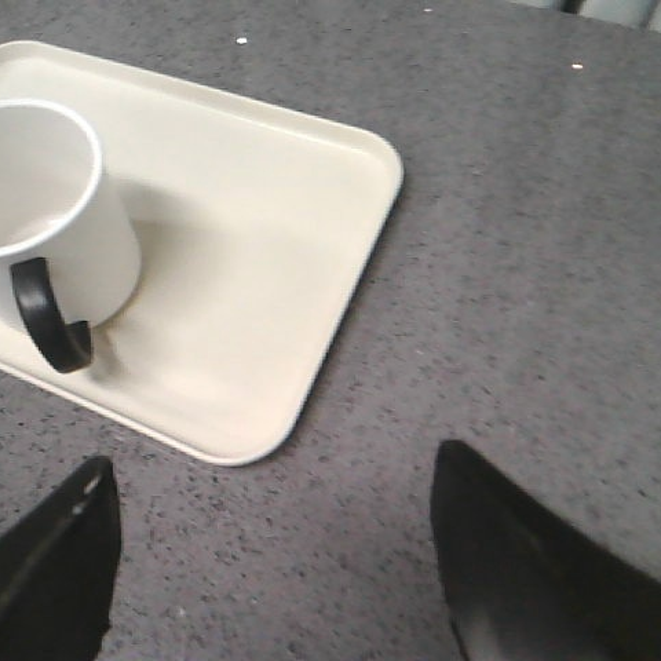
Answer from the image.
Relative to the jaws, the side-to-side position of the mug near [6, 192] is 15.0 centimeters to the left.
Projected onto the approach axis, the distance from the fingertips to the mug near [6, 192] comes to 27.5 centimeters.
